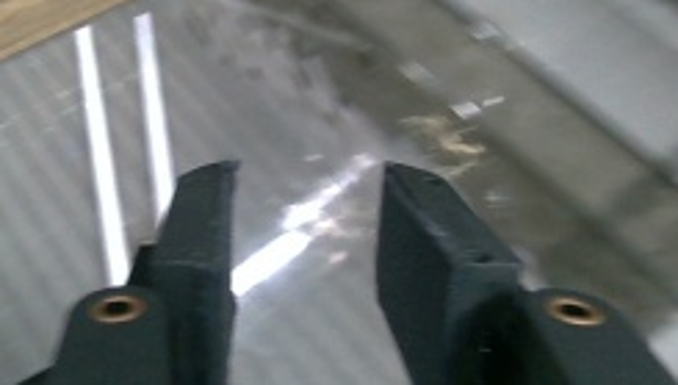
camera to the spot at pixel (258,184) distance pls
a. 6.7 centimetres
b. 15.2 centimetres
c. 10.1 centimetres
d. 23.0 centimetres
d. 23.0 centimetres
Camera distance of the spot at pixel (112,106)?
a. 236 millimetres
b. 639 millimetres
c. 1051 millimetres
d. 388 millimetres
a. 236 millimetres
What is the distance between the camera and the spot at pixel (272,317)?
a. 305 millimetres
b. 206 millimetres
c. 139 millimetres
b. 206 millimetres
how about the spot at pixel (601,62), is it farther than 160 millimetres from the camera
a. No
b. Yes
b. Yes
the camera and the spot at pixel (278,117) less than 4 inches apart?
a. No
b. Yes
a. No
